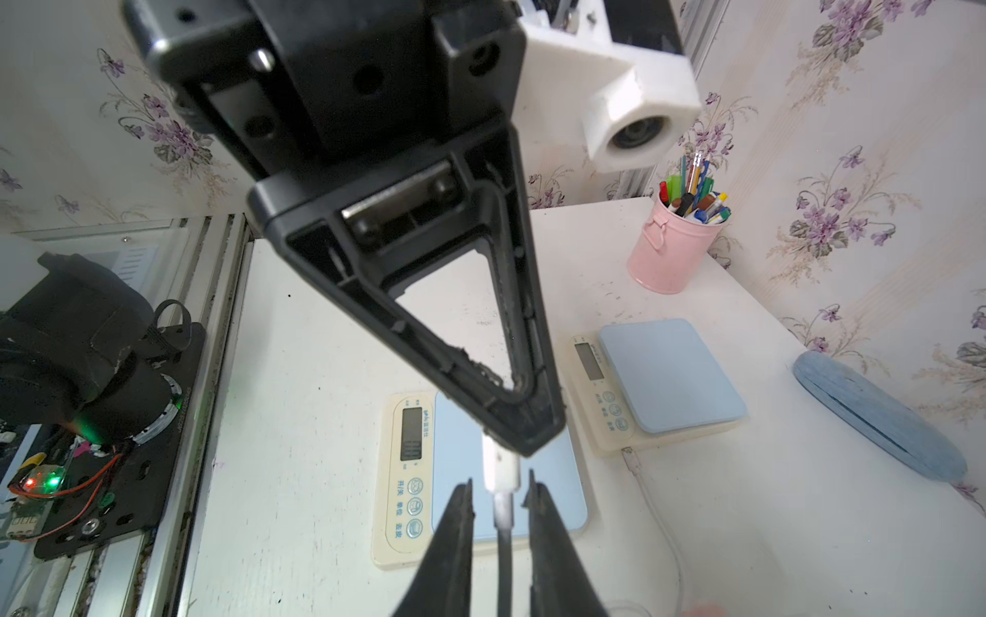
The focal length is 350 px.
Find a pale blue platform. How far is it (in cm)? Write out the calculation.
Position in the image: (679, 391)
Endpoints: (648, 322), (696, 425)
Apparent size = √((696 − 648)² + (425 − 322)²) = 114 px
Actual size ≈ 12.1 cm
Depth = focal length × actual size ÷ apparent size = 350 × 12.1 ÷ 114 = 37.1 cm
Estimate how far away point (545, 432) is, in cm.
9.4
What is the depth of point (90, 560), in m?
0.26
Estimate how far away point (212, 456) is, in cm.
30.9
